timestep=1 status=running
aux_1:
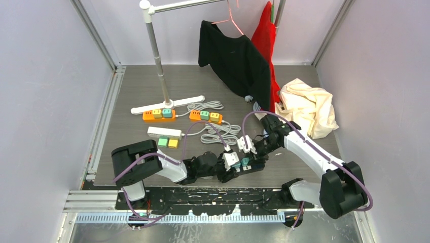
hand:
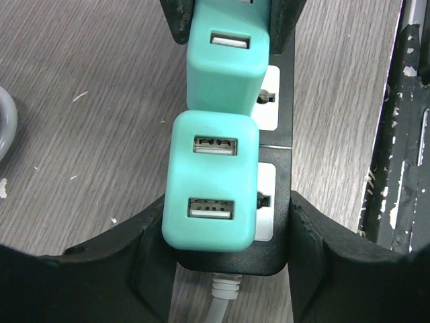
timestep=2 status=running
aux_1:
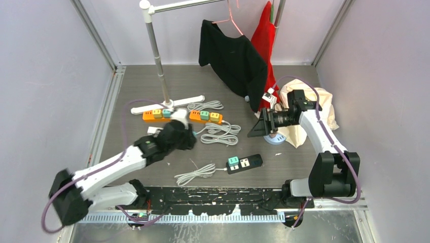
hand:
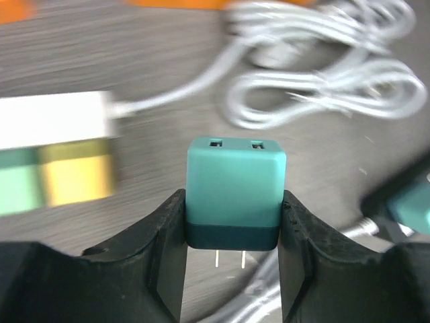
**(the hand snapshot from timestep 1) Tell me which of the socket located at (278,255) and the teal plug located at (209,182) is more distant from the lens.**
the socket

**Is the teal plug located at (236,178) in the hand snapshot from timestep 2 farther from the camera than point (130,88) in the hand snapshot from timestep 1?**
nope

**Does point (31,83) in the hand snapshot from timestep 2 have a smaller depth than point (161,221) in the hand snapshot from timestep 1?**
nope

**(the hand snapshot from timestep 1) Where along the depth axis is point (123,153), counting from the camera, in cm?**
16.7 cm

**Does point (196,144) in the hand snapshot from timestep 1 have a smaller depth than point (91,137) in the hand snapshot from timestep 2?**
yep

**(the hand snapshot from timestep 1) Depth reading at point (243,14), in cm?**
9.3 cm

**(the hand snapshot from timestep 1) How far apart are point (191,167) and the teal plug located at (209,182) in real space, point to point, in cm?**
0.7 cm

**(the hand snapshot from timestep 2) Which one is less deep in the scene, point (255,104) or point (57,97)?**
point (57,97)

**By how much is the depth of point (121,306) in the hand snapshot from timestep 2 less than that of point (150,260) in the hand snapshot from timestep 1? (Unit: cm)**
3.4 cm

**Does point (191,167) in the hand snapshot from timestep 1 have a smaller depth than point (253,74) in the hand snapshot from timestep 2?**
yep

